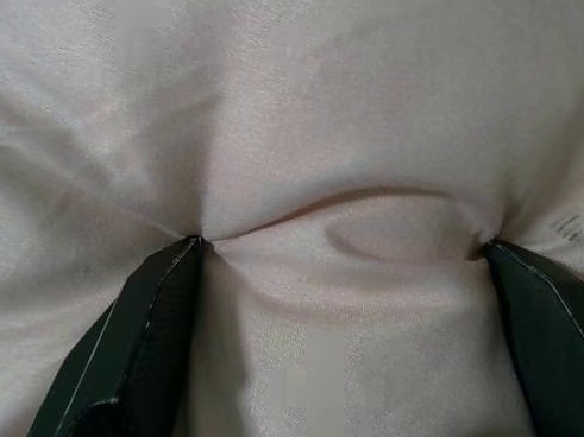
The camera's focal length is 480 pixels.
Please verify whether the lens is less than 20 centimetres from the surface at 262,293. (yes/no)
Yes.
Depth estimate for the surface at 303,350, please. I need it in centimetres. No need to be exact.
9
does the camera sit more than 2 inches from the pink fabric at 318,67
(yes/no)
Yes.
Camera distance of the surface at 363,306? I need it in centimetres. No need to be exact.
9
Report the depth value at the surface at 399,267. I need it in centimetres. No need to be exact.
9
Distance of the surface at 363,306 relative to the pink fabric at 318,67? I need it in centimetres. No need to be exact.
5
